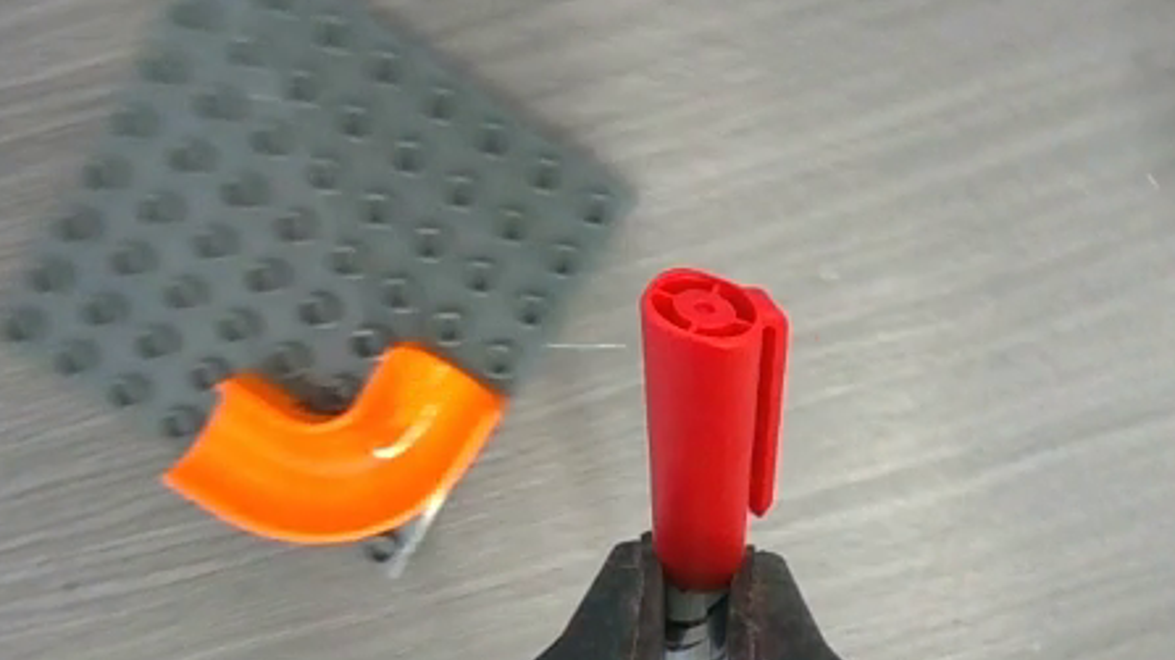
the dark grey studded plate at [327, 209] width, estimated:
12 cm
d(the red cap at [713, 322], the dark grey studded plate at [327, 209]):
22 cm
